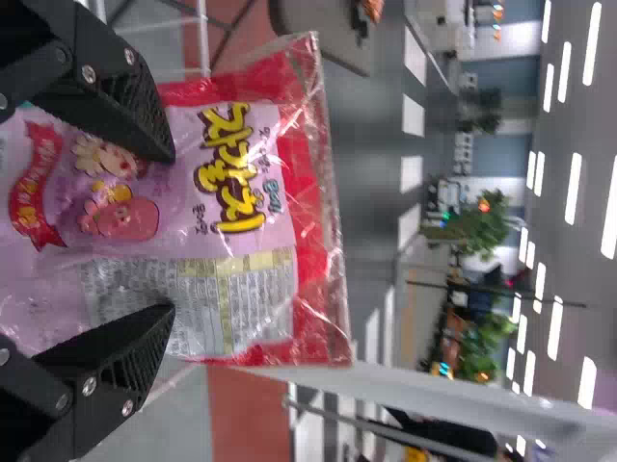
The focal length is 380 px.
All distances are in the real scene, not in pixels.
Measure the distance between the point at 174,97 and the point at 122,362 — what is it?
0.435 ft

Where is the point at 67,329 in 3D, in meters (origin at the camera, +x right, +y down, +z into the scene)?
(-0.111, 0.046, 0.171)

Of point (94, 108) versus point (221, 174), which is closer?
point (94, 108)

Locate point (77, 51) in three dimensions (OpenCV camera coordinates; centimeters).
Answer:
(-6.6, -5.0, 10.6)

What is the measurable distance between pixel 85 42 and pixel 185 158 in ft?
0.22

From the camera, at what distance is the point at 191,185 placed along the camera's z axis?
168mm

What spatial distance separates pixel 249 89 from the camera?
0.635 ft

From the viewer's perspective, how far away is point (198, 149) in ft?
0.57

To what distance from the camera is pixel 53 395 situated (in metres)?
0.09

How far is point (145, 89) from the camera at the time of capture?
14.0cm

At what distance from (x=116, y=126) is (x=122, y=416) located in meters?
0.10

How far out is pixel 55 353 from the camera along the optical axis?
4.38 inches

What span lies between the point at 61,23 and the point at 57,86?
0.054ft

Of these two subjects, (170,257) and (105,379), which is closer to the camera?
(105,379)

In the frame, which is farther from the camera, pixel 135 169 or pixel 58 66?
pixel 135 169

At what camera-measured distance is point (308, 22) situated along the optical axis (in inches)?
37.38

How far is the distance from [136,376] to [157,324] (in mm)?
22

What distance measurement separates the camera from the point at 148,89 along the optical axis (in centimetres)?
14.3

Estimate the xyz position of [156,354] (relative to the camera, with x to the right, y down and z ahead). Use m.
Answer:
(-0.058, 0.047, 0.141)

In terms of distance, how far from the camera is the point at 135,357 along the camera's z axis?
126mm

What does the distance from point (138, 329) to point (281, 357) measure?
0.08 m
